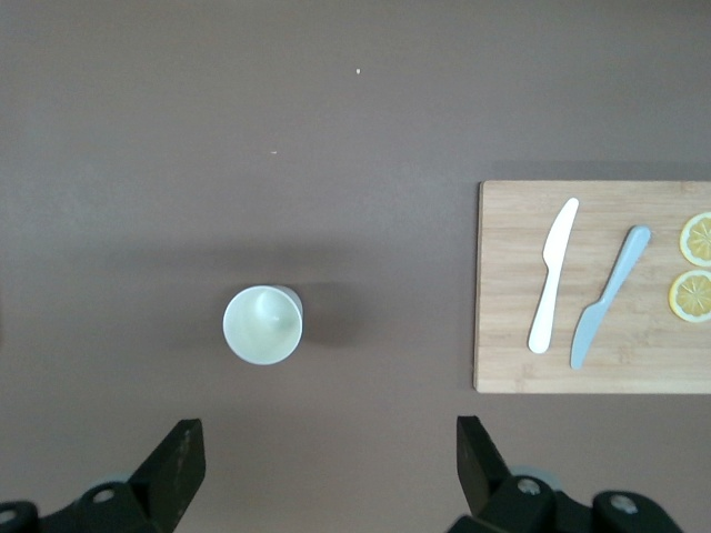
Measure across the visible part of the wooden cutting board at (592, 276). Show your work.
True span ~ 23.6 cm
Opposite edges: (592, 181), (592, 392)
Span in pixels = 392 - 181 = 211 px
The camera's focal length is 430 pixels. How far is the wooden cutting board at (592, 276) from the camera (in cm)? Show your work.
Depth = focal length * true span / span in pixels = 430 * 23.6 / 211 = 48.1 cm
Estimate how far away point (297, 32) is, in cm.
46.0
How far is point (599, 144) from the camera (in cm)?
46.9
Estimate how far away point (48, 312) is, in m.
0.493
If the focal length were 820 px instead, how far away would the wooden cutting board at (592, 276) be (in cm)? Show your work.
Depth = focal length * true span / span in pixels = 820 * 23.6 / 211 = 91.7 cm
